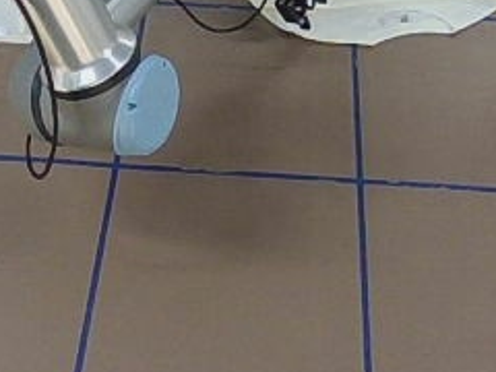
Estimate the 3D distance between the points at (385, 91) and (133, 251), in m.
0.537
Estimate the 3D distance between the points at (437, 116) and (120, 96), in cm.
67.9
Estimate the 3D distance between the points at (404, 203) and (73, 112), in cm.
59.1
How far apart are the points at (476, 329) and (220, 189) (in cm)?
43.9
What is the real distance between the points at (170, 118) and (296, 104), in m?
0.467
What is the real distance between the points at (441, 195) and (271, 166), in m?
0.275
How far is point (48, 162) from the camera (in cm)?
125.7
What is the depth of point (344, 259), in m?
1.149
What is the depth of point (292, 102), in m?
1.335
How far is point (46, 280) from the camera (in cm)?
113.1
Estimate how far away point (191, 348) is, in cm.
106.6
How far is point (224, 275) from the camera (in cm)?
113.7
